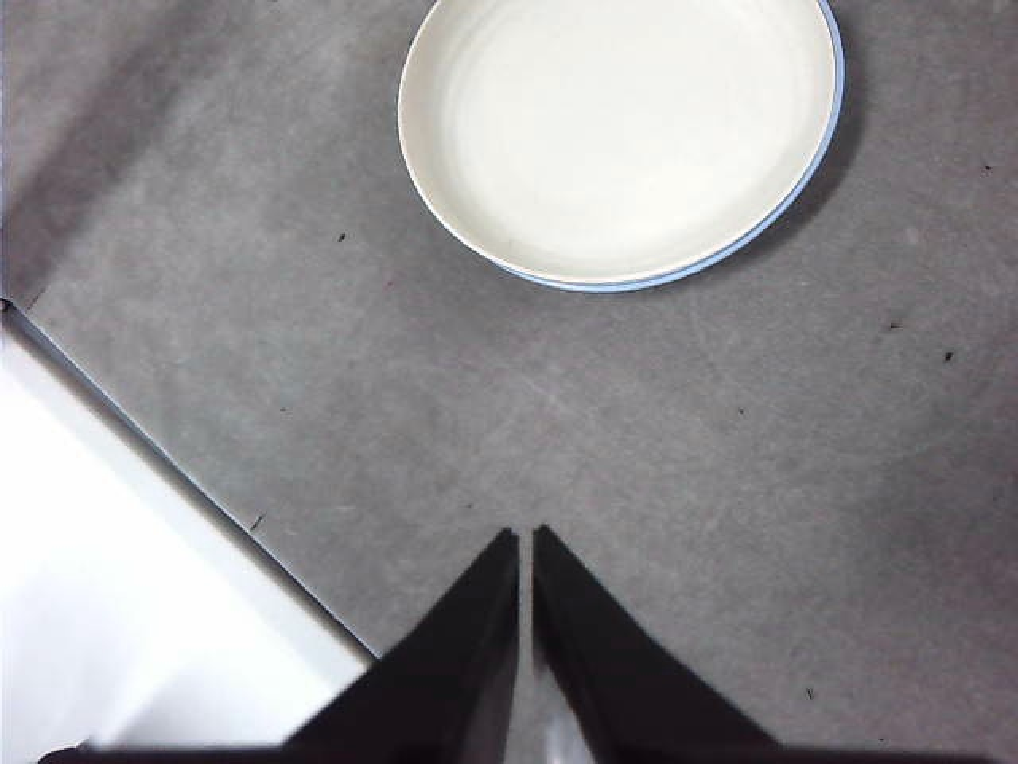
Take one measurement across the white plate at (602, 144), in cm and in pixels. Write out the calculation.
Physical size ≈ 19.5 cm
Edges: (401, 145), (826, 145)
Size in pixels = 826 − 401 = 425 px
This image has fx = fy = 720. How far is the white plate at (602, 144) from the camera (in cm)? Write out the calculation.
Distance from the camera = focal length × physical size / size in pixels = 720 × 19.5 / 425 = 33.0 cm
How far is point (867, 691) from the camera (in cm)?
27.7
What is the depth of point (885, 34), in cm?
34.1
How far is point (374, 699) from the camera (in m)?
0.074
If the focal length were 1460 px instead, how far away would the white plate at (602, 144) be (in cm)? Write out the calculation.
Distance from the camera = focal length × physical size / size in pixels = 1460 × 19.5 / 425 = 67.0 cm
